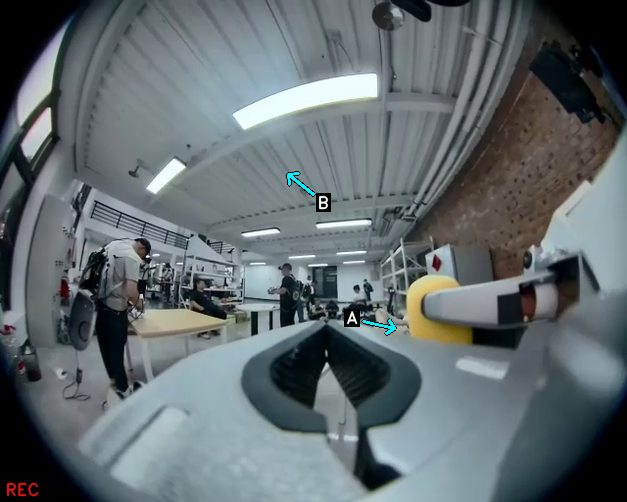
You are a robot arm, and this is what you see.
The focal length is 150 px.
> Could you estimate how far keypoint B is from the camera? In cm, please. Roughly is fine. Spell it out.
One hundred ninety-eight centimetres.
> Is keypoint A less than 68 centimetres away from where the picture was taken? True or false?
False.
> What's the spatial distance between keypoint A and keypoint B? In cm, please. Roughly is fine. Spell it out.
Two hundred fifty centimetres.
